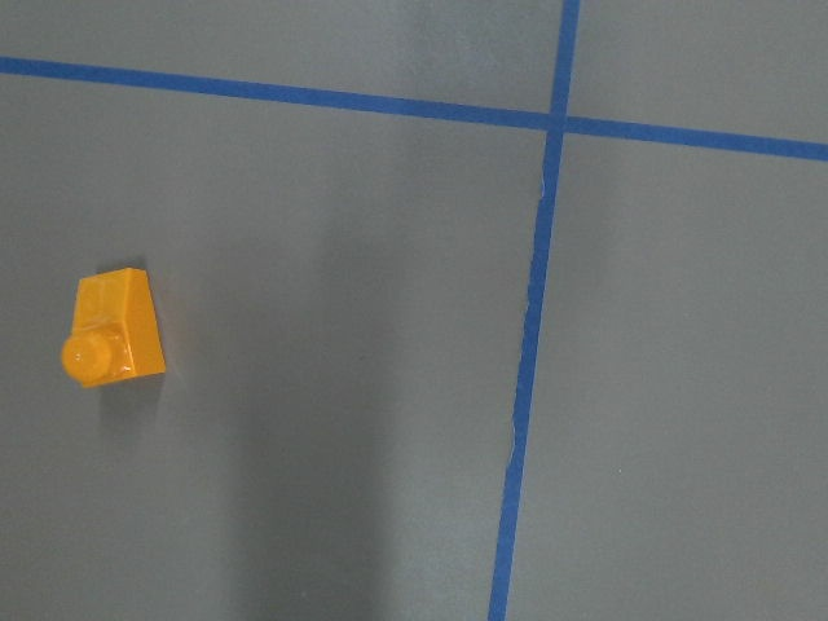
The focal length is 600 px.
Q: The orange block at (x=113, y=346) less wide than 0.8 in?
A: No.
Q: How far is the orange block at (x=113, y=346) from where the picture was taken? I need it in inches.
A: 12.4 in.
